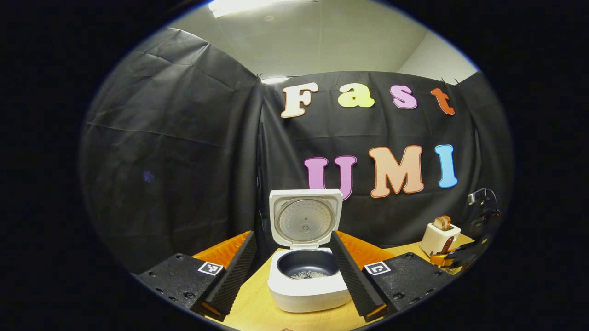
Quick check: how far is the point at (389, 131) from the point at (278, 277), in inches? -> 35.0 in or so.
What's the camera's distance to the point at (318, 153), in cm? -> I'd say 84.1 cm.
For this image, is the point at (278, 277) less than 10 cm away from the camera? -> no
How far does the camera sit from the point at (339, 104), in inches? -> 31.6 in from the camera.
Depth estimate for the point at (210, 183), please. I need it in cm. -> 54.9 cm or so.
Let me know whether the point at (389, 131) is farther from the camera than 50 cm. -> yes
